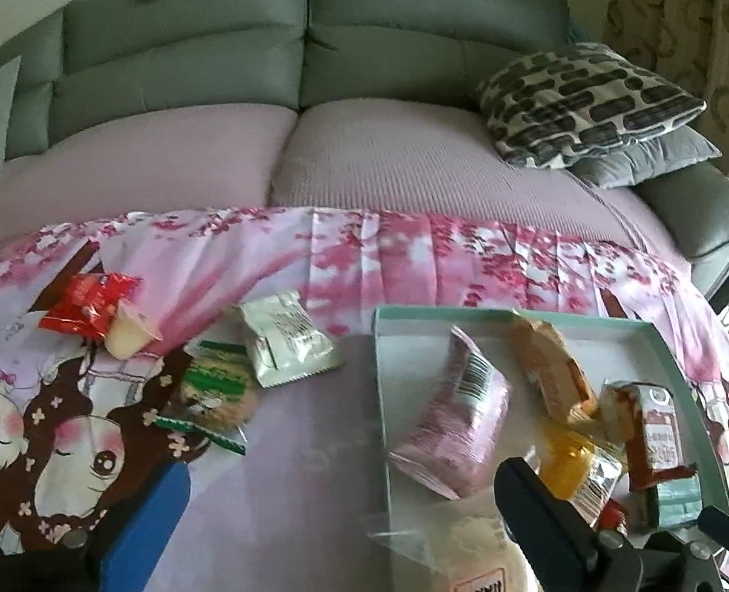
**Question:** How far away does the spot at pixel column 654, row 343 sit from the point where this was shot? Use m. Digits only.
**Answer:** 0.293

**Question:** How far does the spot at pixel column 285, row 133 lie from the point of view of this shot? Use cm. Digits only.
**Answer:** 74.0

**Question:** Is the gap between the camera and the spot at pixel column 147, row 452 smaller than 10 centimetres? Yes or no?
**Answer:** no

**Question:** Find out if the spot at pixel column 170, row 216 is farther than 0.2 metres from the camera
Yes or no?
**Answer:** yes

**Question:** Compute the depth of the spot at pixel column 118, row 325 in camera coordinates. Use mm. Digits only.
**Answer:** 236

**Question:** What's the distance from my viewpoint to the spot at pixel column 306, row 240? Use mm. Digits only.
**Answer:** 366

